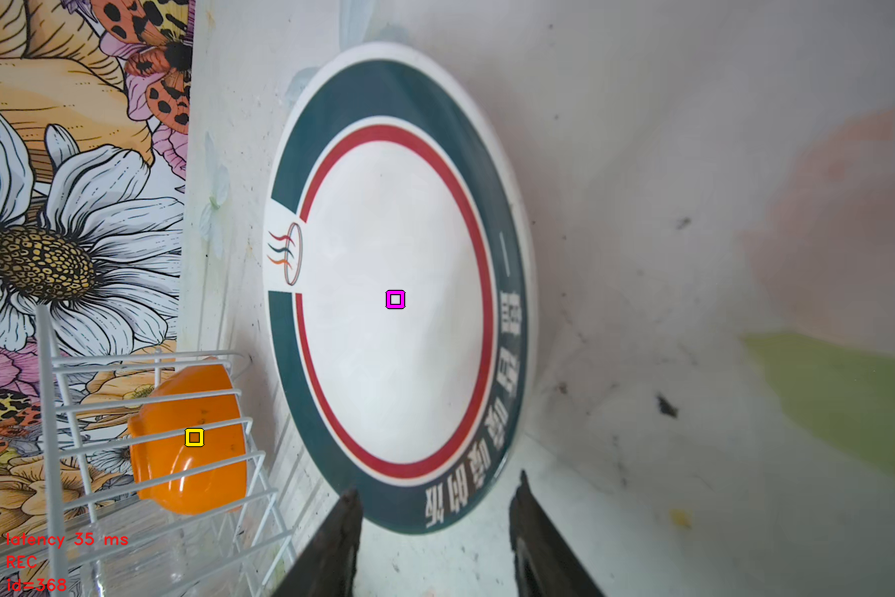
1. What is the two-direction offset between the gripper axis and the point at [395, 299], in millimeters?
left: 15, then up: 30
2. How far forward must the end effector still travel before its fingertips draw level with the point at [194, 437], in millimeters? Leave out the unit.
107
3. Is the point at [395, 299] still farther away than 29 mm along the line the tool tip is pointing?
Yes
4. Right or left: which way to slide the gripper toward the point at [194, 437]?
left
